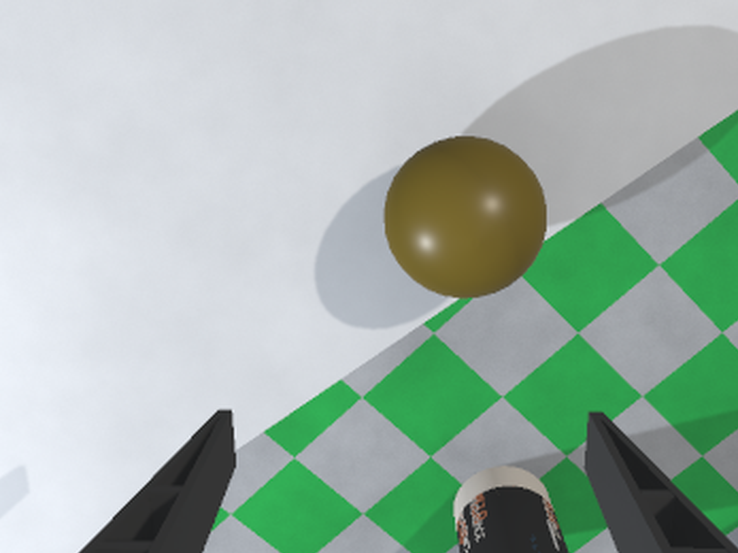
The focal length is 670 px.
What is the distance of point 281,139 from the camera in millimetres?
284

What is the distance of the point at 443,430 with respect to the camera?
336 mm

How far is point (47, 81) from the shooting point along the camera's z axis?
0.277m

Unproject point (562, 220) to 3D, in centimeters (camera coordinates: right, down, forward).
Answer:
(8.7, -2.6, 29.5)

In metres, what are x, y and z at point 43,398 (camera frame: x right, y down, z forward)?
(-0.157, 0.058, 0.333)

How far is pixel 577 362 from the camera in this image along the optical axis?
321 mm

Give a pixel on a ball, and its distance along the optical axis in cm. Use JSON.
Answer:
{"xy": [464, 218], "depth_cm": 23.0}

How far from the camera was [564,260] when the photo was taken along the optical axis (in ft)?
0.992

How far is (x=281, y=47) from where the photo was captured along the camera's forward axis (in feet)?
0.885

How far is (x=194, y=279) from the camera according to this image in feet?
1.012

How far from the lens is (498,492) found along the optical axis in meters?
0.327
